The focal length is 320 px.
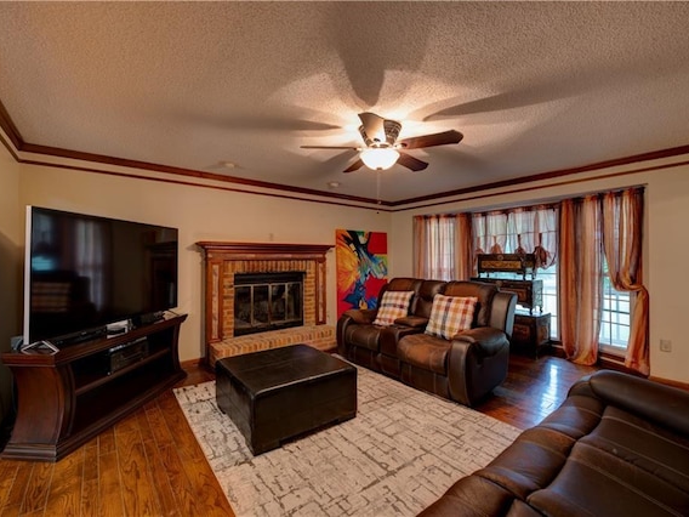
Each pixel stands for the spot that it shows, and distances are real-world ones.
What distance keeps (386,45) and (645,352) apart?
4.22 m

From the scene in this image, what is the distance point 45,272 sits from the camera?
7.07ft

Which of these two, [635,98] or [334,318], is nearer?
[635,98]

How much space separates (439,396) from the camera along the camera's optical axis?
9.72ft

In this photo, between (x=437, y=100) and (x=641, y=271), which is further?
(x=641, y=271)

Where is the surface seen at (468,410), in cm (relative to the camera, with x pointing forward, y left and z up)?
(273, -105, -130)

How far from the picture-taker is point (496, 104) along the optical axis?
2.29m

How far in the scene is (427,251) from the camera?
5.77 meters

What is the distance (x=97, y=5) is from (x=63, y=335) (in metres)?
2.11

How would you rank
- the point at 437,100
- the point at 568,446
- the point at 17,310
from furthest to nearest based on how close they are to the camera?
the point at 17,310 → the point at 437,100 → the point at 568,446

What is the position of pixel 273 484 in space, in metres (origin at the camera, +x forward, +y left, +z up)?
(1.84, 0.42, -1.32)

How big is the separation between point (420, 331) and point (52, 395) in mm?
3144

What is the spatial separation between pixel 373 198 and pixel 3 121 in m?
4.59

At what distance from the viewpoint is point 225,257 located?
3977 millimetres

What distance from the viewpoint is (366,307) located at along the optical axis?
5.74 metres

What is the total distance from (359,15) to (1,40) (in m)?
1.79

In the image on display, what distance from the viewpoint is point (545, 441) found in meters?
1.44

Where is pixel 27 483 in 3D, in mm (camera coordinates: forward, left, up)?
(1818, 1859, -1317)

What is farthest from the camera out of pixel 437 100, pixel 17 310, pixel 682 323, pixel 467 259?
pixel 467 259

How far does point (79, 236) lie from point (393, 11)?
2618 millimetres

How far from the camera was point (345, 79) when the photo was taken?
1926 millimetres

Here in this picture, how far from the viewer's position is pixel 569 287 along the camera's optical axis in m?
4.23

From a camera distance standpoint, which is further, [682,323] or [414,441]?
[682,323]
